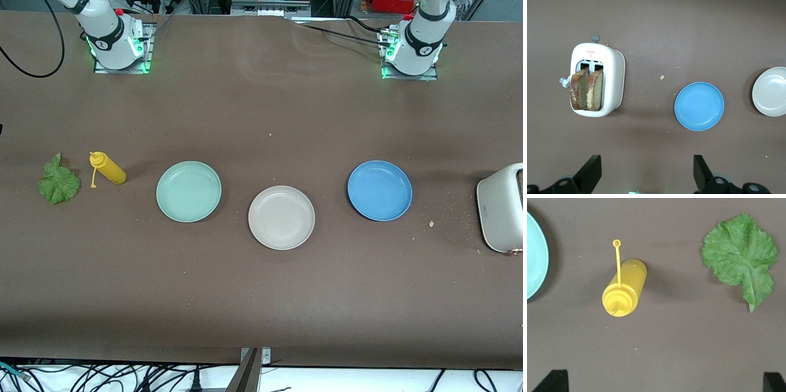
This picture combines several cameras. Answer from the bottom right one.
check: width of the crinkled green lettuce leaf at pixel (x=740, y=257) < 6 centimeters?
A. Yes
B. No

B

